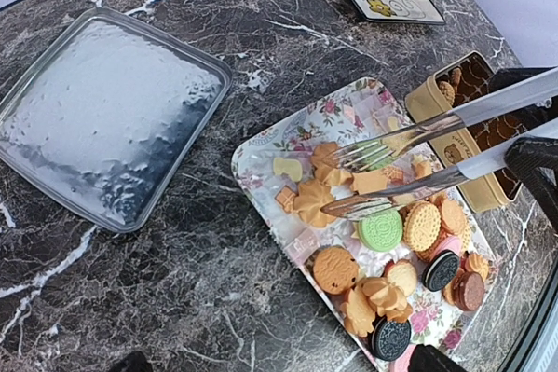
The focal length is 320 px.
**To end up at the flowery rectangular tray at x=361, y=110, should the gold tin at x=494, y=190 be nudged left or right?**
left

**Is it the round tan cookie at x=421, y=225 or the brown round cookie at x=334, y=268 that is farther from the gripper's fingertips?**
the round tan cookie

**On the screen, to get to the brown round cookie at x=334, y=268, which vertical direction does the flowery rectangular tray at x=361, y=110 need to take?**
down

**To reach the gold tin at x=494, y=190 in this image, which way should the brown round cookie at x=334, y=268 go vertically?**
up

